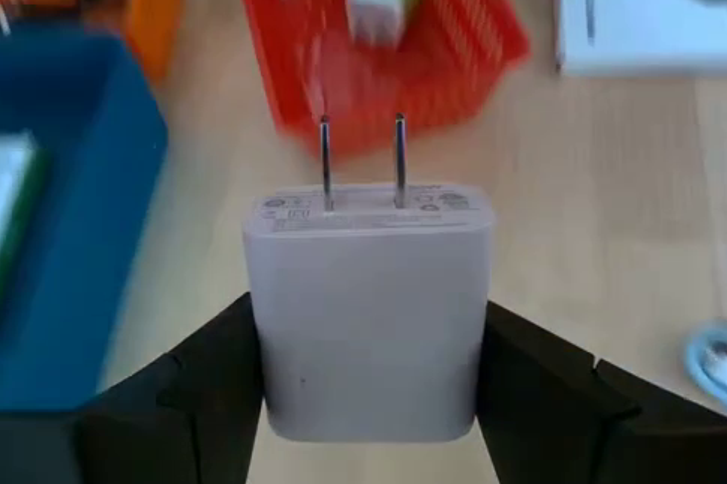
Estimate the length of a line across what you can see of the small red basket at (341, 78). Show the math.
True size ≈ 11.9 cm
Edges: (257, 56), (523, 56)
Size in pixels = 523 - 257 = 266 px
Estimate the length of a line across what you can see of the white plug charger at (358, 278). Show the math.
True size ≈ 3.8 cm
Edges: (249, 278), (487, 278)
Size in pixels = 487 - 249 = 238 px
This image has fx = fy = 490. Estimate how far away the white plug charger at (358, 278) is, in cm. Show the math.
Distance from the camera = focal length * true size / size in pixels = 490 * 3.8 / 238 = 7.8 cm
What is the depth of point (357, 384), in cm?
8.4
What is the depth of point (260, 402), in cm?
9.1
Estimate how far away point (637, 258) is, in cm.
21.7
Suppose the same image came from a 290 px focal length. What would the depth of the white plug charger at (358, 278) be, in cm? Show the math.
Distance from the camera = focal length * true size / size in pixels = 290 * 3.8 / 238 = 4.6 cm
